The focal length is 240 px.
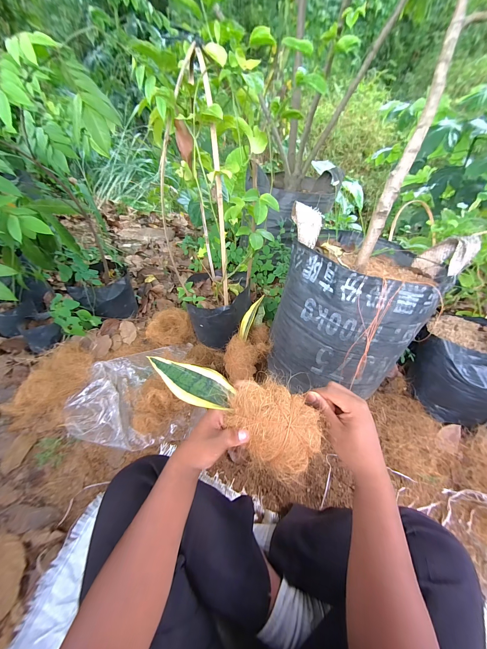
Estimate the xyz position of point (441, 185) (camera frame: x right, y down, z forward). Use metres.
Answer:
(1.263, -0.888, 1.511)

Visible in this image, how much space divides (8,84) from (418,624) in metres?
0.95

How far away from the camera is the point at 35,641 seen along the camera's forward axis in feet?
1.34

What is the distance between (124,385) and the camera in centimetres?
73.8

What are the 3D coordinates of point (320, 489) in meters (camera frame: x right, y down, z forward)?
(0.187, 0.401, 0.574)

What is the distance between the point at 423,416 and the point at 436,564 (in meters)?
0.41

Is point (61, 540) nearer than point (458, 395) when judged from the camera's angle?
Yes

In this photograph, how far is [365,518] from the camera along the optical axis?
0.31 m

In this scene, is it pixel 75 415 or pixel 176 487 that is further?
pixel 75 415

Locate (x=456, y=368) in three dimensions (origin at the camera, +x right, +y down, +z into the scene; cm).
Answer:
(55.3, 11.3, 61.4)

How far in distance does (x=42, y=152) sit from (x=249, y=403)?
0.85 meters

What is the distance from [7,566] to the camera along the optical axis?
1.532ft

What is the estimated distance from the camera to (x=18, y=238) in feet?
1.60

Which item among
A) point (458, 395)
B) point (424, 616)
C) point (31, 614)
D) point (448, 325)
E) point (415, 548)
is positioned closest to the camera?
point (424, 616)

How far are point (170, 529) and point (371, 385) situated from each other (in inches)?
22.18

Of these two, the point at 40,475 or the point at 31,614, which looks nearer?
the point at 31,614

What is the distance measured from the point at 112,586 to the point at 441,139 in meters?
2.20

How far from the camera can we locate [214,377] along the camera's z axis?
0.35 m

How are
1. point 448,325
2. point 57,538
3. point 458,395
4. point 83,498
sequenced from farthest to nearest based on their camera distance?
1. point 448,325
2. point 458,395
3. point 83,498
4. point 57,538

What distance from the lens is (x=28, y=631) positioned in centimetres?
41.3

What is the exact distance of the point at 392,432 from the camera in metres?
0.63

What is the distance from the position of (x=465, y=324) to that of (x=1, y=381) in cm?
141.9

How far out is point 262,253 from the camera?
0.99 meters
